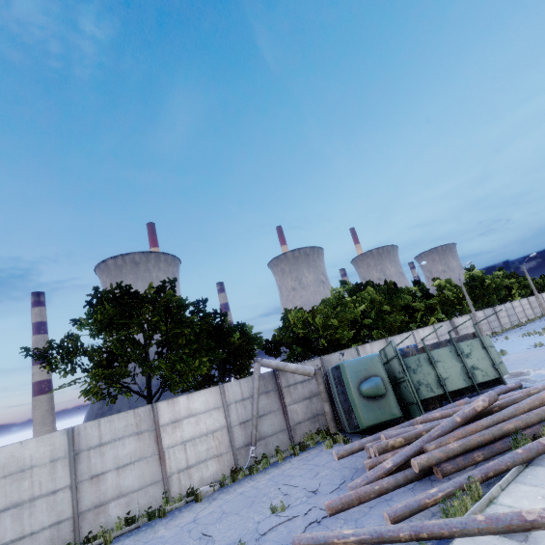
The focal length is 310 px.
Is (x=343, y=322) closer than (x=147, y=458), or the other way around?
(x=147, y=458)

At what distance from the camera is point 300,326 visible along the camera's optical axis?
20277mm

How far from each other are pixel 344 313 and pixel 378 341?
13.0ft

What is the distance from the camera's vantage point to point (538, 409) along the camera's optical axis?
8.92 m

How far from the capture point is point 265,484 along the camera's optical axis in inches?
438

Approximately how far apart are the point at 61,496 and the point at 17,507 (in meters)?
1.13

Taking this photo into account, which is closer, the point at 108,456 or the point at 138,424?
the point at 108,456

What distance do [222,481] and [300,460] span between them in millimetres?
3238

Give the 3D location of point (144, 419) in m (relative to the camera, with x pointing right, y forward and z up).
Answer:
(-5.19, 12.75, -6.06)

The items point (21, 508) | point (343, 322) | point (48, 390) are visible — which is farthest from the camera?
point (48, 390)

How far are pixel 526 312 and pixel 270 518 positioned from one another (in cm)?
5787

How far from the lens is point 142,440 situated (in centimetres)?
1241

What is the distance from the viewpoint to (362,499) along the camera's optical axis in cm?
778

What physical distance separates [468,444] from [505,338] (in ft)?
106

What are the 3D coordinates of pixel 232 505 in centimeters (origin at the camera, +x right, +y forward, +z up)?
(-127, 1011, -775)

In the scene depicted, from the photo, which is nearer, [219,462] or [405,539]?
[405,539]

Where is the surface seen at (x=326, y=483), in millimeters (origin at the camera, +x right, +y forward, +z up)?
(1734, 9570, -6738)

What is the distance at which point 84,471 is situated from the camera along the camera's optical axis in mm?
11309

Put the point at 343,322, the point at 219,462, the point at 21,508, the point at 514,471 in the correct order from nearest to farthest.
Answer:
the point at 514,471, the point at 21,508, the point at 219,462, the point at 343,322

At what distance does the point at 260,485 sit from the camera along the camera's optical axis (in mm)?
11164

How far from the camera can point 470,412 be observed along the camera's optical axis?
9111 mm

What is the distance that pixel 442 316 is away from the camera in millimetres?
27336

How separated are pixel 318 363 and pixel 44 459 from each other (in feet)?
39.8
